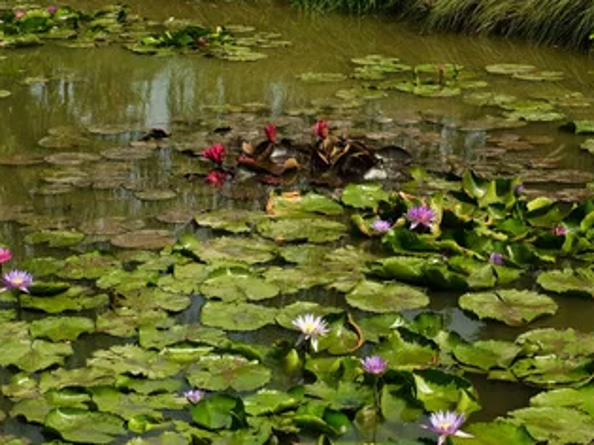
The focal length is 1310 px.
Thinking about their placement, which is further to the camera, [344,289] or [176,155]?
[176,155]

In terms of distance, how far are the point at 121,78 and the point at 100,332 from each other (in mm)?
3307

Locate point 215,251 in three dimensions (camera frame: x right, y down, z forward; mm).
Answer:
(-228, 82, 3700)

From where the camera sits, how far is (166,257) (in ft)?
12.1

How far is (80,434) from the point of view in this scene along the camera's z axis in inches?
105

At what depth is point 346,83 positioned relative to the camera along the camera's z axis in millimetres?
6103

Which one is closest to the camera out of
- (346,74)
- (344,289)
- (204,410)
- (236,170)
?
(204,410)

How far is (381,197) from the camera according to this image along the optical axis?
13.7ft

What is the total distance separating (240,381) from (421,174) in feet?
5.54

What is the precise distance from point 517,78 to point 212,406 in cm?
385

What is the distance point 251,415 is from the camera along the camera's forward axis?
271 centimetres

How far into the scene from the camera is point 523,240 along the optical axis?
12.5ft

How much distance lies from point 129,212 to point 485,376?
1.61 meters

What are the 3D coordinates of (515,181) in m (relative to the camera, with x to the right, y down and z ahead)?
(0.70, -0.13, 4.18)

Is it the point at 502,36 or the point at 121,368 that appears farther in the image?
the point at 502,36

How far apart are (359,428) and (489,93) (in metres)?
3.35

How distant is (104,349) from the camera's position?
122 inches

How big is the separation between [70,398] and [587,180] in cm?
228

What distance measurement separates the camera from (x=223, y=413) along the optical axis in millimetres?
2704

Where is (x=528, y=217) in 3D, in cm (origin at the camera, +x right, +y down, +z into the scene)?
(71, -1, 397)

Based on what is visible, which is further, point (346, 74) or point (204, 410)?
point (346, 74)

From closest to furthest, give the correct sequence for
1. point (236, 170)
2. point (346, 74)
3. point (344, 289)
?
point (344, 289) < point (236, 170) < point (346, 74)

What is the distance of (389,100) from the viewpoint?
5.73m
